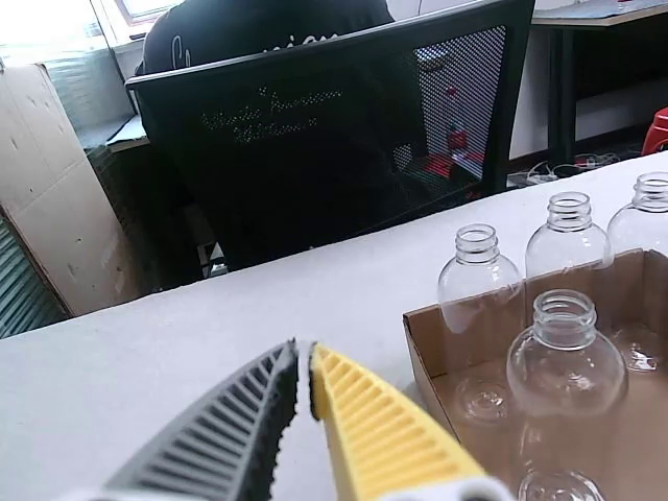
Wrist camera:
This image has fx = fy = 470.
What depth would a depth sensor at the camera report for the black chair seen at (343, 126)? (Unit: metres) Looks like 0.662 m.
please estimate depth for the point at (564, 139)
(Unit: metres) 2.398 m or so.
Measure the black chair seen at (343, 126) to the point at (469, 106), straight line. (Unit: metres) Looks like 0.191 m.
